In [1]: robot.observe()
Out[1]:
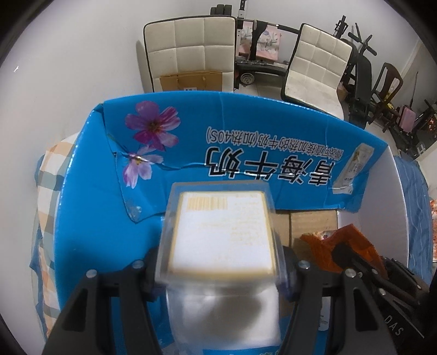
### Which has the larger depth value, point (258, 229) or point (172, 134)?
Comparing how far point (258, 229) and point (172, 134) are from the camera, the farther is point (172, 134).

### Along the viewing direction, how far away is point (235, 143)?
The camera is separated from point (235, 143) by 15 centimetres.

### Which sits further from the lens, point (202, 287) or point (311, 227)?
Between point (311, 227) and point (202, 287), the one lying at greater depth is point (311, 227).

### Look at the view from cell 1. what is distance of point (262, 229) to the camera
Point (262, 229) sits 8 centimetres from the camera.

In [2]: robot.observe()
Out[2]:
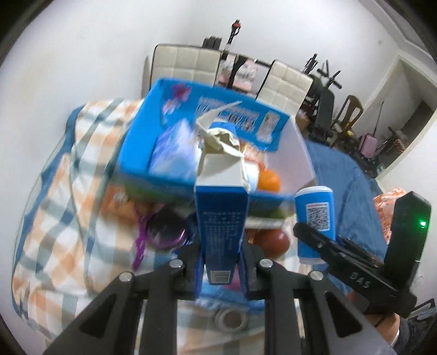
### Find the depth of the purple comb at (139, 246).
In camera coordinates, the purple comb at (139, 246) has a depth of 23 centimetres.

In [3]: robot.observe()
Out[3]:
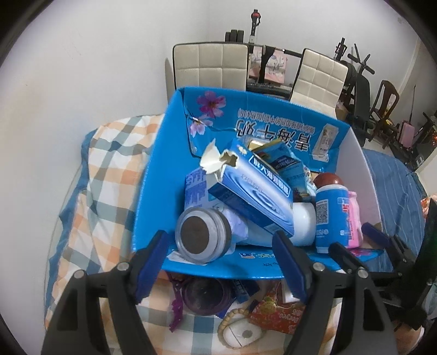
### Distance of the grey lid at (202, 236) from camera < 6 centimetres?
no

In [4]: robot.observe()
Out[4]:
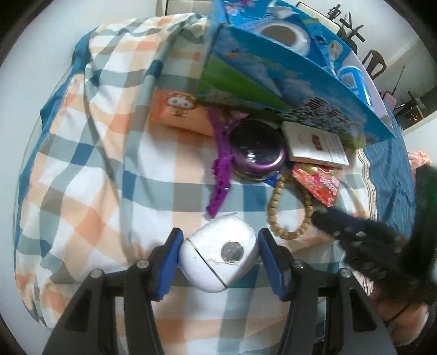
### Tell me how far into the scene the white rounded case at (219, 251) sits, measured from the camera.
The range from the camera to the white rounded case at (219, 251) is 10 centimetres.

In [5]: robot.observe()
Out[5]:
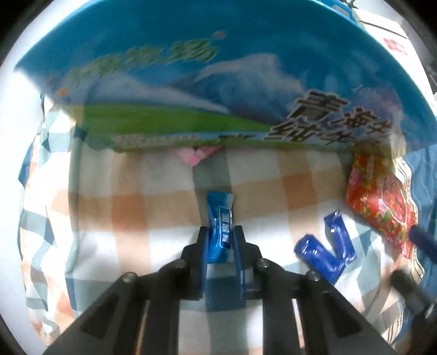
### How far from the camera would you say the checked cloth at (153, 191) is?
Relative to the camera, the checked cloth at (153, 191) sits at a depth of 13 centimetres.

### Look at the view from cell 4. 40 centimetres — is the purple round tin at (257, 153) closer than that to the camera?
yes

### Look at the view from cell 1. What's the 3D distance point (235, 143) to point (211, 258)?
Between point (235, 143) and point (211, 258), the distance is 10 centimetres.

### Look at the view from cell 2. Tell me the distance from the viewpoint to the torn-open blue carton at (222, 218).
The camera sees the torn-open blue carton at (222, 218) at a depth of 7 centimetres.

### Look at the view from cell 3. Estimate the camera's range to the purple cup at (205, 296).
The camera is separated from the purple cup at (205, 296) by 21 centimetres.

